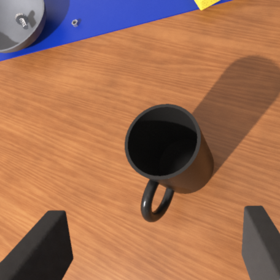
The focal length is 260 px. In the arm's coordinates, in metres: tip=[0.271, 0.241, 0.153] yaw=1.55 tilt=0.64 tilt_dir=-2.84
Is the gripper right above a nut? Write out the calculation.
Nut: pixel (75, 23)
Spot straight below the gripper: (211, 230)
Offset right in the image: about -0.202 m
Offset up in the image: about 0.327 m
Image right, in the arm's axes = (cos(yaw), sin(yaw)) = (cos(1.55), sin(1.55)) = (0.021, 1.000)
Image up, in the arm's axes = (-sin(yaw), cos(yaw)) = (-1.000, 0.021)
Move = offset right * image right + offset up * image up = -0.202 * (0.021, 1.000) + 0.327 * (-1.000, 0.021) = (-0.331, -0.195) m
Target = tip + move = (0.271, 0.241) + (-0.331, -0.195) = (-0.060, 0.046) m
Length of the move = sqrt((-0.331)^2 + (-0.195)^2) = 0.384 m
Lined up (within 0.02 m)? 0.384 >= 0.02, so no
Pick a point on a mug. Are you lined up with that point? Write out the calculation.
Mug: pixel (166, 153)
Spot straight below the gripper: (211, 230)
Offset right in the image: about -0.050 m
Offset up in the image: about 0.090 m
Image right, in the arm's axes = (cos(yaw), sin(yaw)) = (cos(1.55), sin(1.55)) = (0.021, 1.000)
Image up, in the arm's axes = (-sin(yaw), cos(yaw)) = (-1.000, 0.021)
Move = offset right * image right + offset up * image up = -0.050 * (0.021, 1.000) + 0.090 * (-1.000, 0.021) = (-0.091, -0.048) m
Target = tip + move = (0.271, 0.241) + (-0.091, -0.048) = (0.180, 0.193) m
Length of the move = sqrt((-0.091)^2 + (-0.048)^2) = 0.103 m
Lined up (within 0.02 m)? 0.103 >= 0.02, so no
